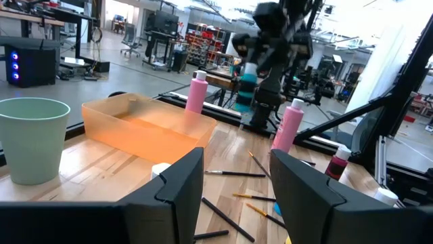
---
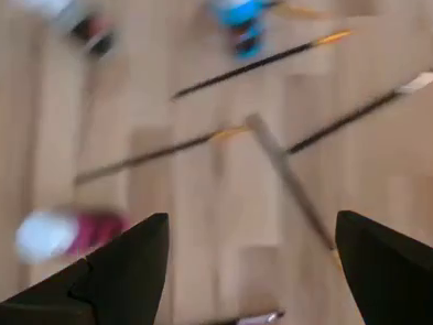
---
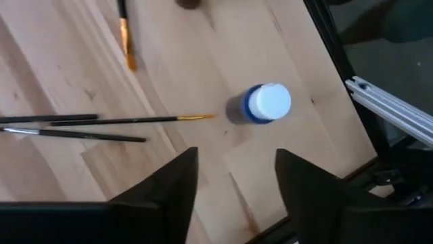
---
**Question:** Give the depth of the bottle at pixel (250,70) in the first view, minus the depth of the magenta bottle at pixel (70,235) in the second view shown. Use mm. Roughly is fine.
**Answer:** 194 mm

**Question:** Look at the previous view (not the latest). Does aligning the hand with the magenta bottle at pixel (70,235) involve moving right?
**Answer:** Nope

